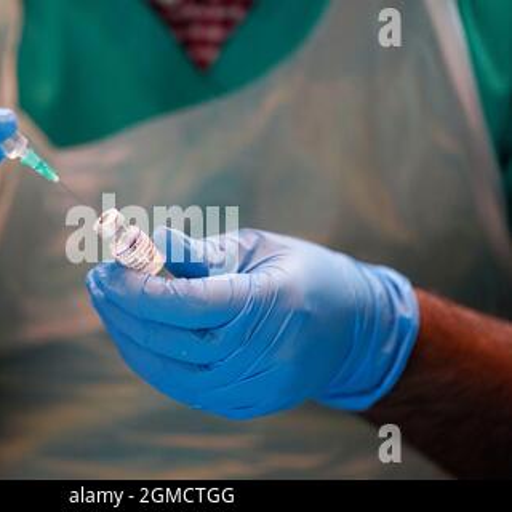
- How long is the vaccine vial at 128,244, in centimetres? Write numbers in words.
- four centimetres
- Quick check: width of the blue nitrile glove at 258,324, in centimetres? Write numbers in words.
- nine centimetres
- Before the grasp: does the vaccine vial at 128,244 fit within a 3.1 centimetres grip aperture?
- yes
